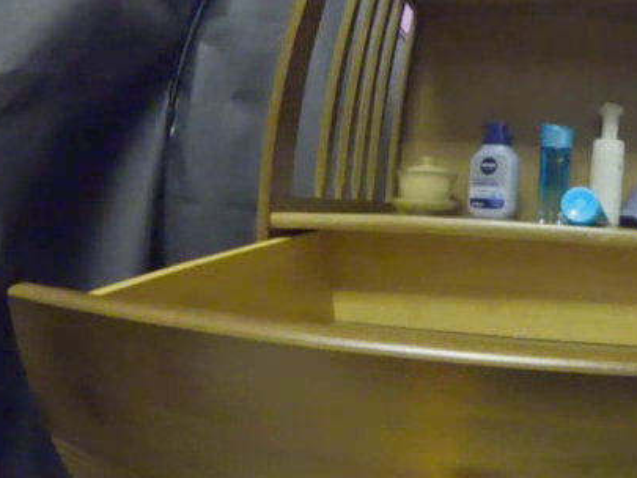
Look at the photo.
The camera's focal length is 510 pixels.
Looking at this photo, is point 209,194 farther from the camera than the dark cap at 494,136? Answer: yes
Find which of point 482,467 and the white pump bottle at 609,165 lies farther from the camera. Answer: the white pump bottle at 609,165
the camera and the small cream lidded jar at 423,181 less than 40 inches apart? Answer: yes
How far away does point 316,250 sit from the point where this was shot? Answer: 48.4 centimetres
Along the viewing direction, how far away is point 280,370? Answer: 15.8 centimetres
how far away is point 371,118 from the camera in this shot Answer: 65.4 centimetres
